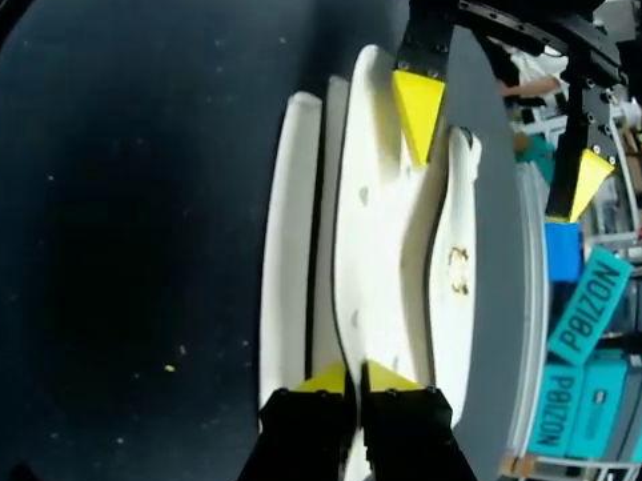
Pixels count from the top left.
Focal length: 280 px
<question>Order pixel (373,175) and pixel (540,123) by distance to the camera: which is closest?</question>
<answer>Pixel (373,175) is closer.</answer>
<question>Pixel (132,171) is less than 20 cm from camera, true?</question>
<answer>yes</answer>
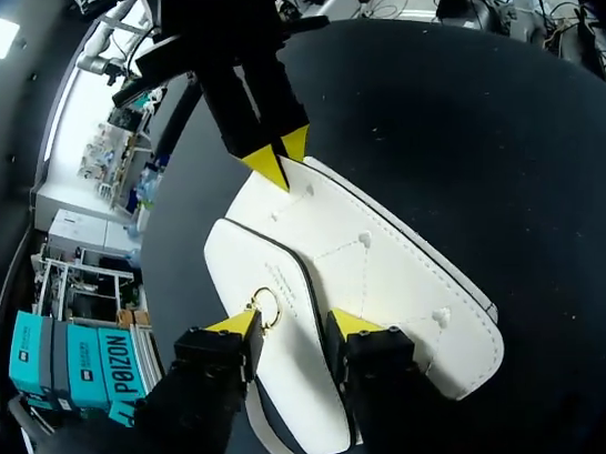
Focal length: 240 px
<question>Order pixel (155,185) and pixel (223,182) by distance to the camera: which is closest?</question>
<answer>Pixel (223,182) is closer.</answer>
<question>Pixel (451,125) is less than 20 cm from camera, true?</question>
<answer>yes</answer>
